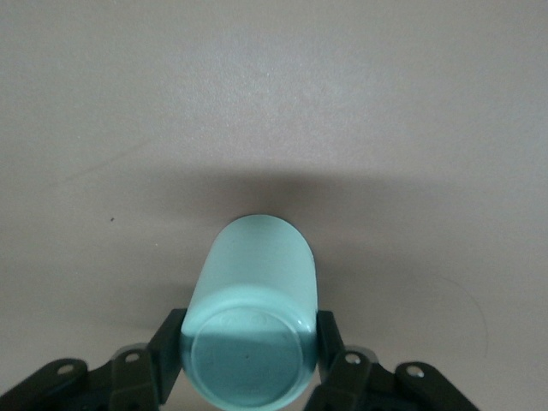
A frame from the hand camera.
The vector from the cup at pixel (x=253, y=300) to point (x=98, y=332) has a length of 14.8 cm.
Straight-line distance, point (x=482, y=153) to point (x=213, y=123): 15.9 cm.
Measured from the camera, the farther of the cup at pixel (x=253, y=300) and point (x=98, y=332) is point (x=98, y=332).
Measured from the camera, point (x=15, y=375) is 22.2 cm away.
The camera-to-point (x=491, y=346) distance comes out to 21.4 cm.
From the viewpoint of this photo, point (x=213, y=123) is 19.3 cm away.
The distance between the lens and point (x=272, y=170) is 19.7 cm.
